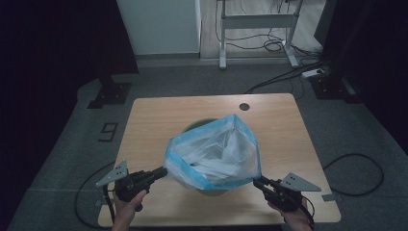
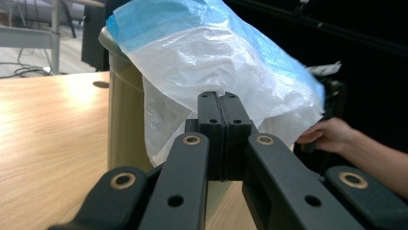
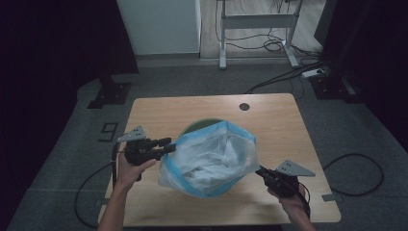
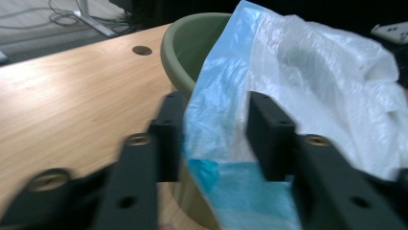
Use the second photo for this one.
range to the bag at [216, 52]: 0.142 m
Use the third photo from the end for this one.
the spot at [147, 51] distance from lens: 0.144 m
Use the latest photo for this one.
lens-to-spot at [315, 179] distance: 0.063 m
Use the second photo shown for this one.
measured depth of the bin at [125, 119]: 0.190 m
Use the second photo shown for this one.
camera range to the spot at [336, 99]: 0.339 m
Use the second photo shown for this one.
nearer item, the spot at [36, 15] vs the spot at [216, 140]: the spot at [216, 140]
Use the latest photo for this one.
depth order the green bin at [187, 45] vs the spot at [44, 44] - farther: the spot at [44, 44]
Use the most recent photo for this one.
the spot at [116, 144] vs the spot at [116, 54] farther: the spot at [116, 54]
